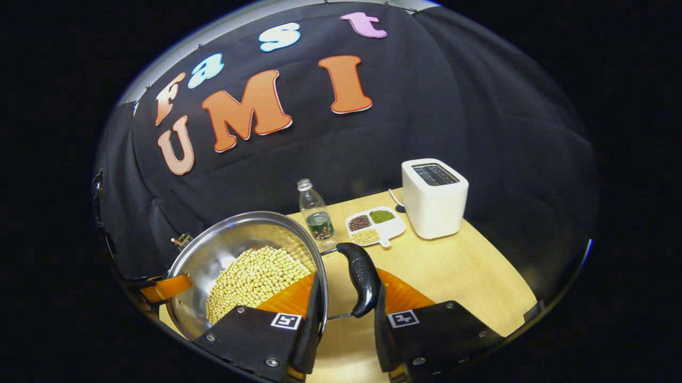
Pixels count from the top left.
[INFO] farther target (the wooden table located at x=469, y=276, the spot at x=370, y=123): The spot at x=370, y=123
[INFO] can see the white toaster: Yes
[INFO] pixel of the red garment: Red garment not visible
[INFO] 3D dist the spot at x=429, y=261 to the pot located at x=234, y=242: 0.38 m
